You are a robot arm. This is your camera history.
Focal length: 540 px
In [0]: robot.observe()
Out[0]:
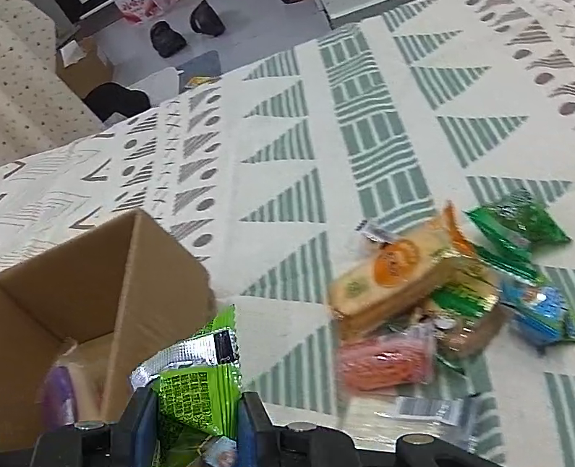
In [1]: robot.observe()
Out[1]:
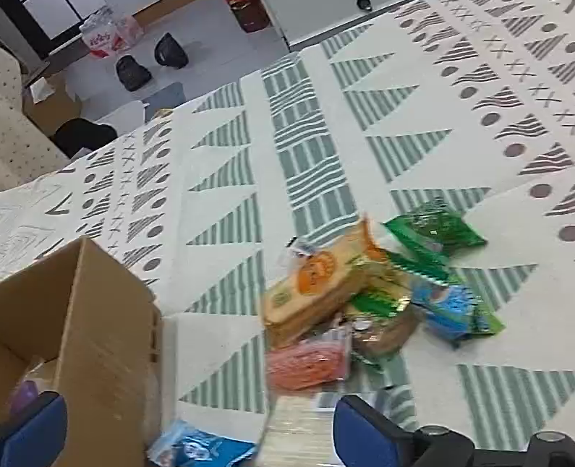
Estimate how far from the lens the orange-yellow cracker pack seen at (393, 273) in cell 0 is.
Roughly 30.7 centimetres.
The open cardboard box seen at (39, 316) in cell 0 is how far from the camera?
It's roughly 39.0 centimetres from the lens.
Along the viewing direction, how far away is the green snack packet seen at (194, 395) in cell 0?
About 13.1 centimetres from the camera.
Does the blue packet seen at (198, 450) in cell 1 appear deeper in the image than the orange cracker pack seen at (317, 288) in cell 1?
No
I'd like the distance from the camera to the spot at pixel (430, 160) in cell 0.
Roughly 40.8 centimetres.
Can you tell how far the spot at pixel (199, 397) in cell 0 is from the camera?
The camera is 13.1 centimetres from the spot at pixel (199, 397) in cell 0.
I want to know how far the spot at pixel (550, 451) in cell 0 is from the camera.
It's about 22.9 centimetres away.
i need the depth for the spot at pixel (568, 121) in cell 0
The camera is 37.2 centimetres from the spot at pixel (568, 121) in cell 0.
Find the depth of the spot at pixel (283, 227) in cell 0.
It's 42.3 centimetres away.
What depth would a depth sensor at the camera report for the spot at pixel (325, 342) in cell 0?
Somewhere near 33.2 centimetres.
